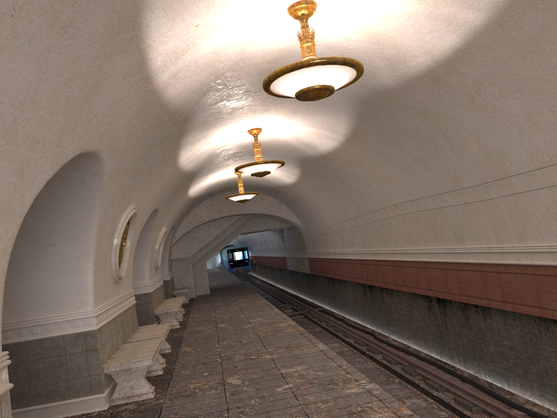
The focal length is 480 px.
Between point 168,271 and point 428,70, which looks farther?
point 168,271

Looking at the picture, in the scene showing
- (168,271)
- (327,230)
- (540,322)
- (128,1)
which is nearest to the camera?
(128,1)

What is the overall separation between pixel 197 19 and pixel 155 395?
180 inches

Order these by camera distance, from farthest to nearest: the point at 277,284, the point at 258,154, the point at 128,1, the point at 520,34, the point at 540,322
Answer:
1. the point at 277,284
2. the point at 258,154
3. the point at 540,322
4. the point at 520,34
5. the point at 128,1

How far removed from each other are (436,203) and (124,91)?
18.9ft

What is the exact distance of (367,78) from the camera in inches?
259

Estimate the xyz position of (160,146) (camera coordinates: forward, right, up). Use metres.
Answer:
(7.08, -1.74, 0.91)

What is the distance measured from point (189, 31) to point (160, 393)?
4495mm

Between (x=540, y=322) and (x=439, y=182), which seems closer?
(x=540, y=322)

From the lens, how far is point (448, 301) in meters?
8.83

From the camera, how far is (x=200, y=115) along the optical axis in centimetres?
722

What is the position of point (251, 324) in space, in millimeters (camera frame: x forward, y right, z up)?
(10848, -618, -2599)

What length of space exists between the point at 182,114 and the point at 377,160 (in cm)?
424

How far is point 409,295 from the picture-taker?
34.5ft

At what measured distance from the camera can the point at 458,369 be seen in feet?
28.4

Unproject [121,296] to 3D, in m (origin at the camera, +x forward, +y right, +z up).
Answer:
(7.85, -2.56, -1.43)

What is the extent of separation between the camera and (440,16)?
4804 millimetres

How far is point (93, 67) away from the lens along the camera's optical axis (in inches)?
141

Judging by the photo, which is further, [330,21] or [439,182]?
[439,182]

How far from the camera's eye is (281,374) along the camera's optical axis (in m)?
6.34

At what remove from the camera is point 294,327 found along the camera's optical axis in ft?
31.7

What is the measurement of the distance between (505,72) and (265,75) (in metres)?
3.01

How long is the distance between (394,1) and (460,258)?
186 inches
